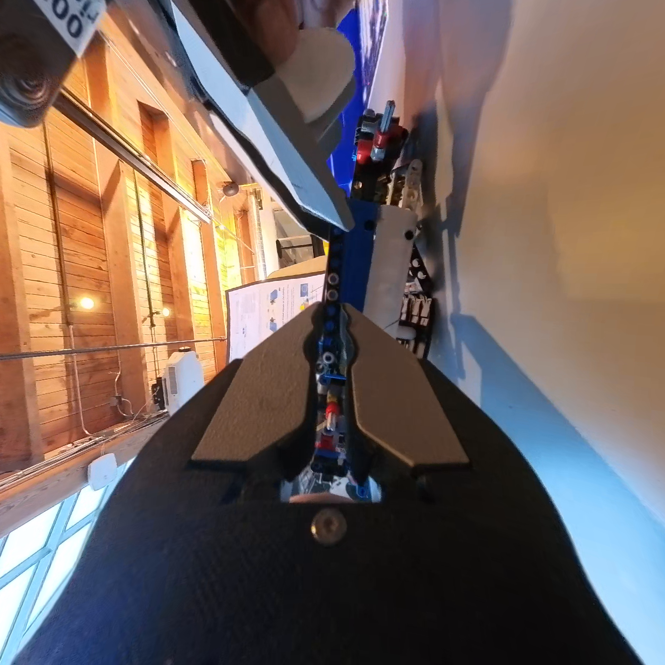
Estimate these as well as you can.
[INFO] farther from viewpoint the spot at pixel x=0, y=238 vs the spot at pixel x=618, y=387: spot at pixel x=0, y=238
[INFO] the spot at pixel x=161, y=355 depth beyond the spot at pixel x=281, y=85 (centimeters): 403.5
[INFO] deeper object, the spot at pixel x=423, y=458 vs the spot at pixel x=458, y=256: spot at pixel x=458, y=256
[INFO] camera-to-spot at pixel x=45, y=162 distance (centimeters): 276.3
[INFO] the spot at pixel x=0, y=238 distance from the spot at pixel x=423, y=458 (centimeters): 337.2
